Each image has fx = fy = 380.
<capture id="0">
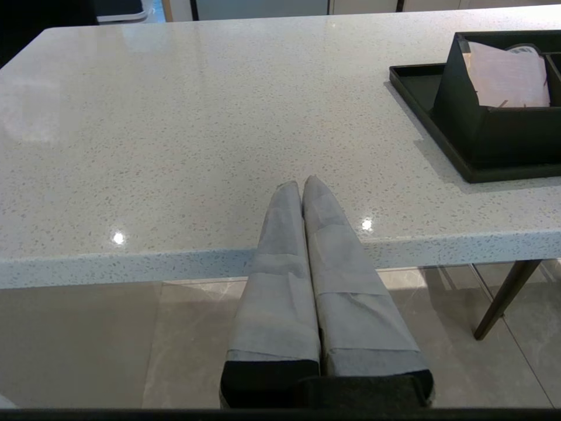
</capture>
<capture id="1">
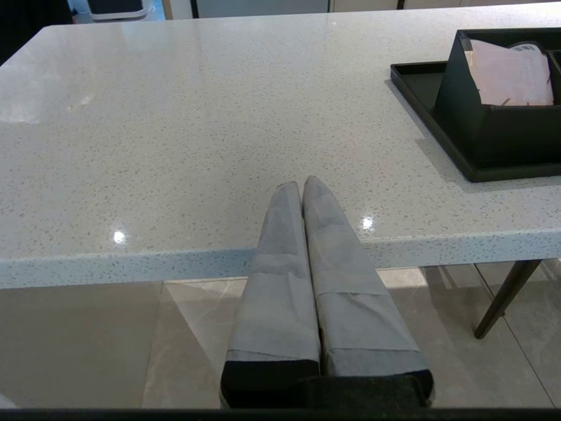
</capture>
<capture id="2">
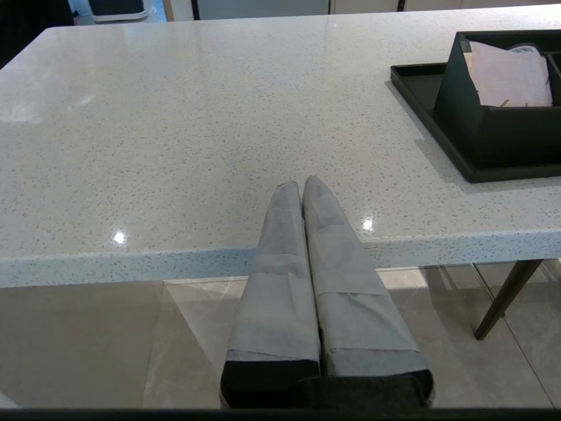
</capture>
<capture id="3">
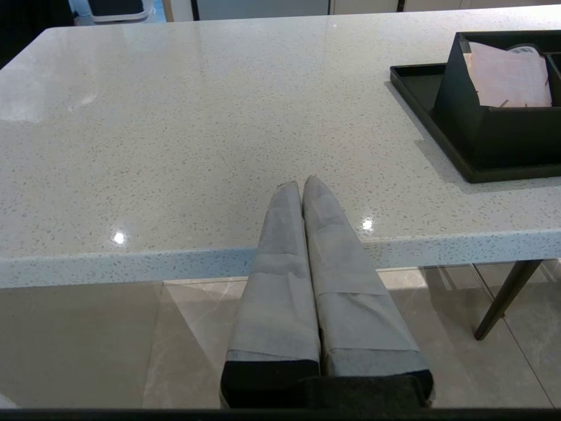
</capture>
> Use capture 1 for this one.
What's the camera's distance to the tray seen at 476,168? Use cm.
37.0 cm
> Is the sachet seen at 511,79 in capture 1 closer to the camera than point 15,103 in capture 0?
Yes
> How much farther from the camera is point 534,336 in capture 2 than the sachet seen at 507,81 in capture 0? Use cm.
79.8 cm
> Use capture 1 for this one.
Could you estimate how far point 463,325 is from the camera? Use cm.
120.0 cm
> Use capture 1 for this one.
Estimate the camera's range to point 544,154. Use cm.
38.6 cm
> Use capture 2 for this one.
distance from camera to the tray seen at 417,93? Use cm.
51.3 cm
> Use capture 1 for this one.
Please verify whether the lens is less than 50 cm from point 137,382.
No
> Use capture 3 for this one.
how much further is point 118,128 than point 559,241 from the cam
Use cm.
10.5 cm
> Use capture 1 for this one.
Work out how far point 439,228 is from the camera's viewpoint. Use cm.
33.1 cm
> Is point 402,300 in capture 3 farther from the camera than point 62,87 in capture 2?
Yes
